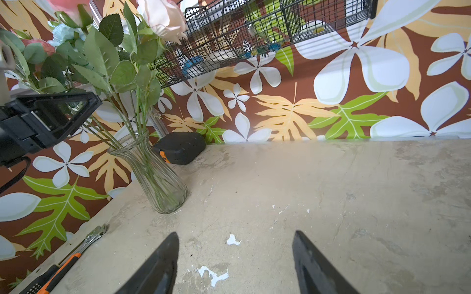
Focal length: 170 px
- In the OpenGL convention, where the camera looks down the negative z axis, which object has the more negative z value, the vase at <165, 191> or the pink rose at <161, 12>?
- the vase
- If rows were numbered upward starting from the bottom edge, which of the vase at <165, 191> or the pink rose at <161, 12> would be in a higher-numbered row?
- the pink rose
- To focus on the vase at <165, 191> instead of the pink rose at <161, 12>, should a photographer set the lens farther or nearer?
- farther
- If the photo is cropped starting at the upper edge, would the pink rose at <161, 12> be removed before the vase at <165, 191>?
- yes
